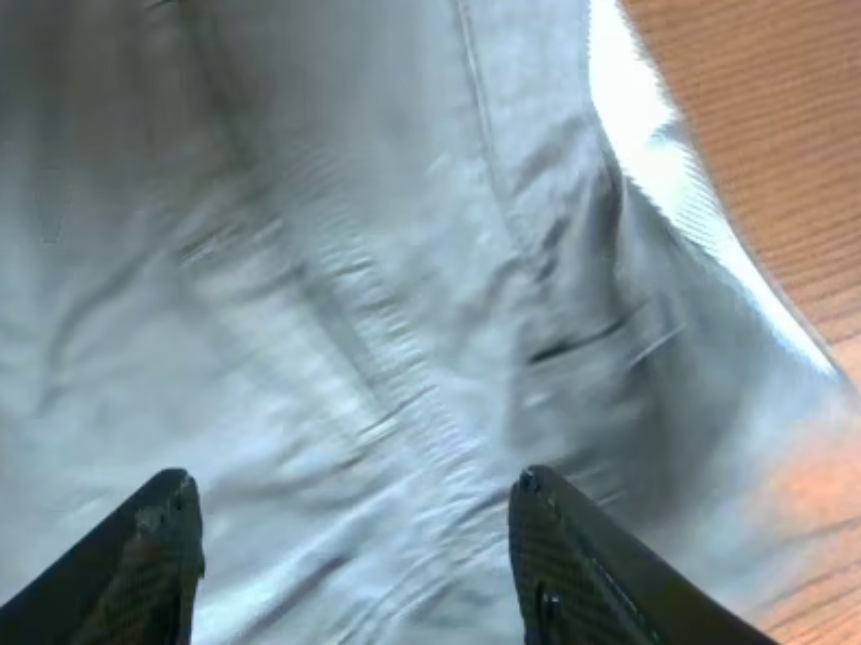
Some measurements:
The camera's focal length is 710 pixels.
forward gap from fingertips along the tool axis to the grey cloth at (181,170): 14 cm.
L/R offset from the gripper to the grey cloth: Left by 5 cm.
